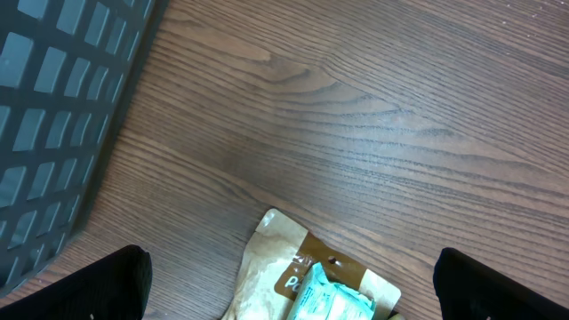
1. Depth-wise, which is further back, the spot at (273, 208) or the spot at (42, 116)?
the spot at (273, 208)
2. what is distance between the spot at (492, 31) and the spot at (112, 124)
36.1 cm
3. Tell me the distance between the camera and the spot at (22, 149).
16.5 cm
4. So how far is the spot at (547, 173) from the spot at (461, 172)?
8.0 cm
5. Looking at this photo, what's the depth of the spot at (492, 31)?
26.5 cm
